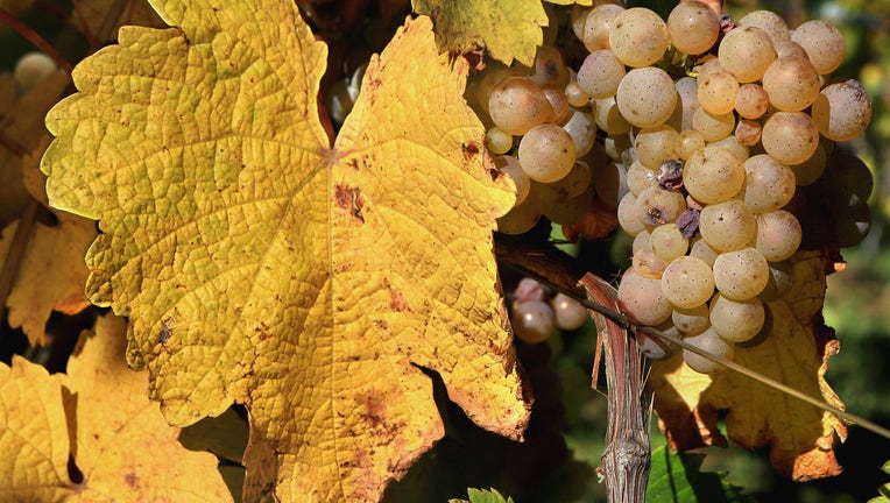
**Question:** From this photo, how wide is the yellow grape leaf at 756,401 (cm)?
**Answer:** Maybe 6.0 centimeters.

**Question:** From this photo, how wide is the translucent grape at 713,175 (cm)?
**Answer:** Maybe 1.4 centimeters.

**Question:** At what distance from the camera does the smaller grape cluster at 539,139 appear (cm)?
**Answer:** Looks like 32.2 centimeters.

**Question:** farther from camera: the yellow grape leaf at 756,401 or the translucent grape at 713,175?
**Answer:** That's the yellow grape leaf.

